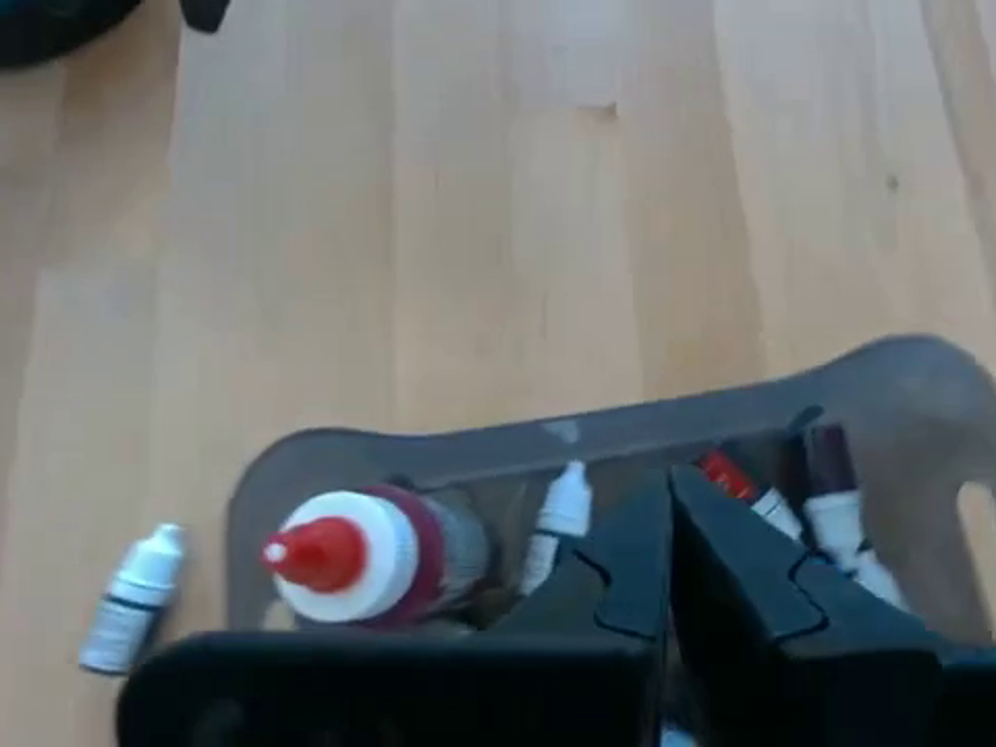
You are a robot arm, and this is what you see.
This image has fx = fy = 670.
**Question:** Printed on a clear overhead transparency and flipped over, which side of the cap located at 316,552 would the bottle located at 142,590 show up on, left or right?
**Answer:** right

**Question:** Say the cap located at 316,552 is blown rightward. Does it drift toward the edge or the middle of the image?
**Answer:** the middle

